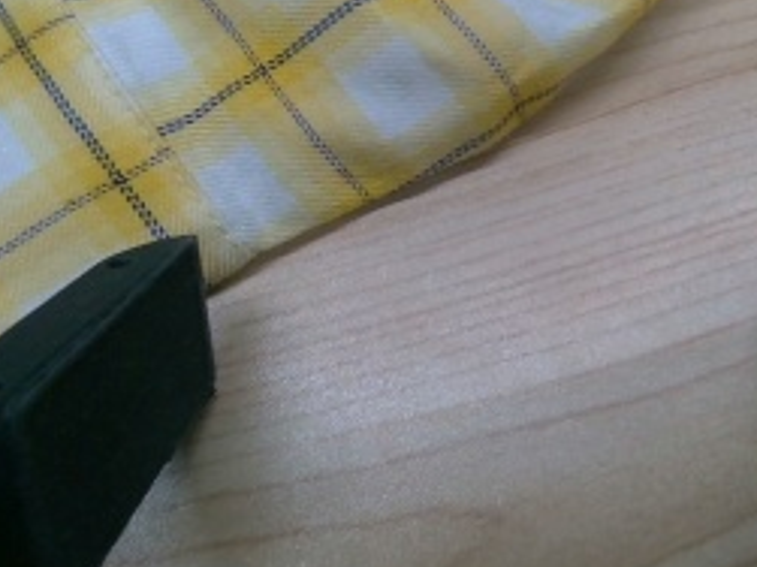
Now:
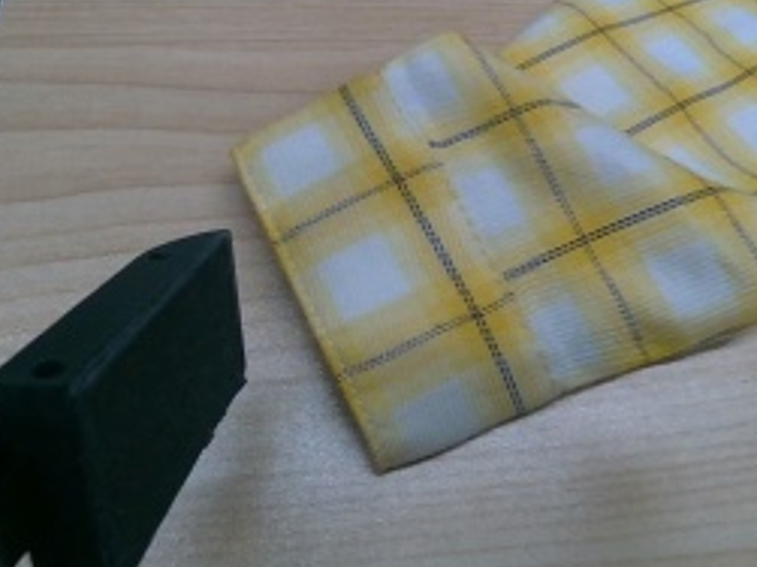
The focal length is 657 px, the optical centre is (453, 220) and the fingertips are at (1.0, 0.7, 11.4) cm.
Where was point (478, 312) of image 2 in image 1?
[120, 177]
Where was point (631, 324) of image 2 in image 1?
[331, 158]
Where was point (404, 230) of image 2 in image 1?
[28, 100]
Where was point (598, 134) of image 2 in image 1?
out of view
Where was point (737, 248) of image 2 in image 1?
[449, 40]
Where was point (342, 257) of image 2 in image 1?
out of view
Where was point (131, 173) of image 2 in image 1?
out of view
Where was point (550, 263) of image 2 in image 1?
[221, 106]
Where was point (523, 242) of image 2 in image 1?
[188, 89]
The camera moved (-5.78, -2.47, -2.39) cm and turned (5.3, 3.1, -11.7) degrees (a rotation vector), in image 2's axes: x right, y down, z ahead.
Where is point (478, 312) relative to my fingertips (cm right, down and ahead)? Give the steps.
In image 1: (120, 177)
Lens distortion: small
Corrected for the turn = (120, 177) rotated by (-5.3, -3.1, 11.7) degrees = (87, 165)
Parallax in x = 87 - 478 = -391 px
Pixels from centre = 87 - 453 = -366 px
Depth = (focal length * move right - pixels from centre * move ahead) / parallax = (657 * (-5.78) - (-366) * (-2.39)) / (-391) = (-3797.46 - 874.74) / (-391) = -4672.2 / (-391) = 11.9 cm
Right of the camera = (x - centre x) * depth / focal length = (478 - 453) * 11.9 / 657 = 0.5 cm
Down from the camera = (y - centre y) * depth / focal length = (312 - 220) * 11.9 / 657 = 1.7 cm
Offset = (right, down, depth) - fingertips = (0.5, 1.7, 11.9) - (1.0, 0.7, 11.4) = (-0.5, 1.0, 0.5) cm
Between the fingers? maybe
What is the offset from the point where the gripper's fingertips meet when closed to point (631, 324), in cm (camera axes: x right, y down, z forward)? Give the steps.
In image 1: (331, 158)
Lens distortion: small
Corrected for the turn = (331, 158) rotated by (-5.3, -3.1, 11.7) degrees = (304, 191)
Parallax in x = 304 - 631 = -327 px
Pixels from centre = 304 - 453 = -149 px
Depth = (focal length * move right - pixels from centre * move ahead) / parallax = (657 * (-5.78) - (-149) * (-2.39)) / (-327) = (-3797.46 - 356.11) / (-327) = -4153.57 / (-327) = 12.7 cm
Right of the camera = (x - centre x) * depth / focal length = (631 - 453) * 12.7 / 657 = 3.4 cm
Down from the camera = (y - centre y) * depth / focal length = (324 - 220) * 12.7 / 657 = 2.0 cm
Offset = (right, down, depth) - fingertips = (3.4, 2.0, 12.7) - (1.0, 0.7, 11.4) = (2.4, 1.3, 1.3) cm
Between the fingers? maybe
